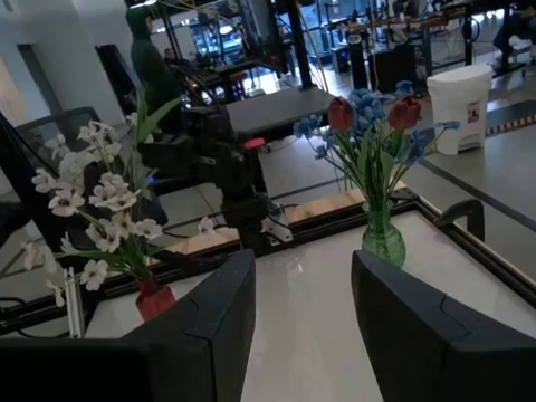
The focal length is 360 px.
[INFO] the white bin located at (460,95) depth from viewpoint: 279 cm
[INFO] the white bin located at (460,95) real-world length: 66 cm
